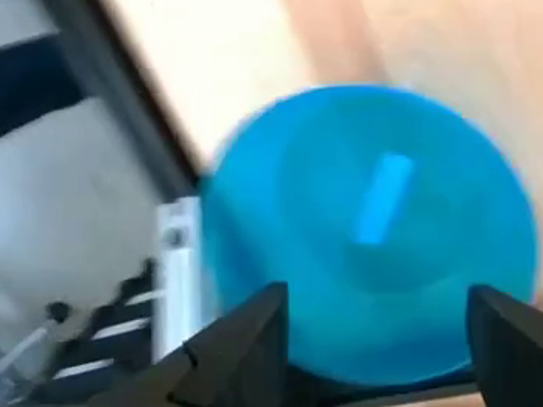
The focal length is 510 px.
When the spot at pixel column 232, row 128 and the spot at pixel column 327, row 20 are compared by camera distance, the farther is the spot at pixel column 232, row 128.
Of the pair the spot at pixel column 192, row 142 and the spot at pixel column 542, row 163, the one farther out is the spot at pixel column 192, row 142.
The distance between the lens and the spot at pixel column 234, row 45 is 8 inches.
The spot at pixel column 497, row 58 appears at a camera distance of 7 inches.
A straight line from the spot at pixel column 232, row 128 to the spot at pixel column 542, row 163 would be 5 inches long.
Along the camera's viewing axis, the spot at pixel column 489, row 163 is 7 inches out.
